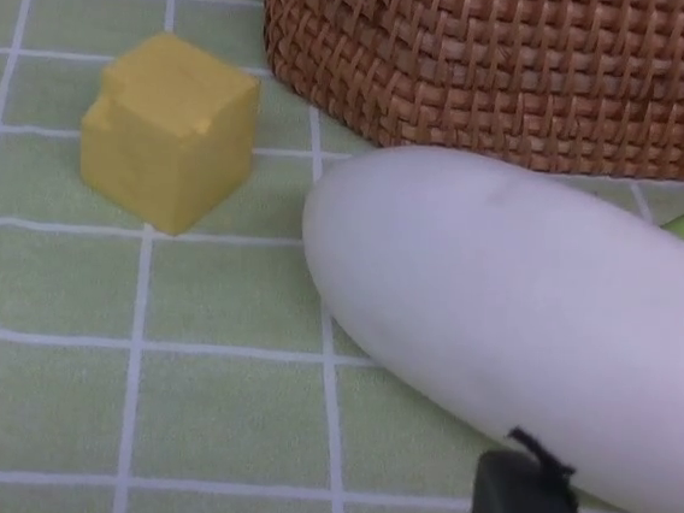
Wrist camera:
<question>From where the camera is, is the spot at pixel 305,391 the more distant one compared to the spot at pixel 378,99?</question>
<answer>No</answer>
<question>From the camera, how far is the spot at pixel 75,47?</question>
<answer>33.7 cm</answer>
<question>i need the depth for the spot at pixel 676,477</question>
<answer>21.5 cm</answer>
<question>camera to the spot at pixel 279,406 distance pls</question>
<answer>25.2 cm</answer>
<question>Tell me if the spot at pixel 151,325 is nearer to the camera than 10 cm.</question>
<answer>No</answer>
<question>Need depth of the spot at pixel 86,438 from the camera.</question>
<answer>23.6 cm</answer>
